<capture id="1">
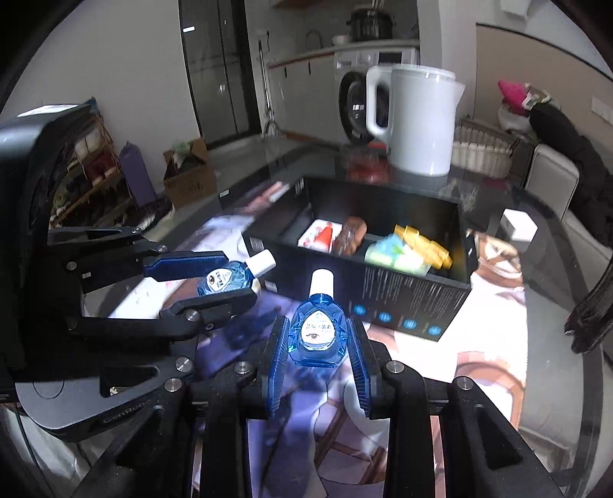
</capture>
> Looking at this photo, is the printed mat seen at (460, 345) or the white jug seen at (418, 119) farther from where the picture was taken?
the white jug
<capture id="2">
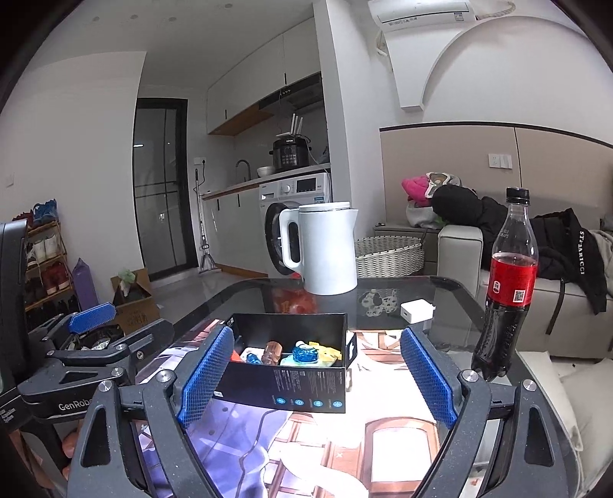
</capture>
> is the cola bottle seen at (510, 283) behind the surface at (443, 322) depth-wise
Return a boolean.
false
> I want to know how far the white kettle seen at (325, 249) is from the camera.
approx. 56.5 cm
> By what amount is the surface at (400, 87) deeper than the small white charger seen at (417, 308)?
approx. 87.3 cm
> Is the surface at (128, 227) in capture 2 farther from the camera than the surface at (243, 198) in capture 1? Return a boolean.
true
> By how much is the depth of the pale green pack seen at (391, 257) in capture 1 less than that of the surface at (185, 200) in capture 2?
210.2 cm
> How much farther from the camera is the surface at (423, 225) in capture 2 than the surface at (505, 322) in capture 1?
107.7 cm
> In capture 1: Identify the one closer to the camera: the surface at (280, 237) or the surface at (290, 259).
the surface at (290, 259)
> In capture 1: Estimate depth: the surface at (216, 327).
approx. 11.4 cm
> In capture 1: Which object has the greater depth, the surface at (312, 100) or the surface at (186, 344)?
the surface at (312, 100)
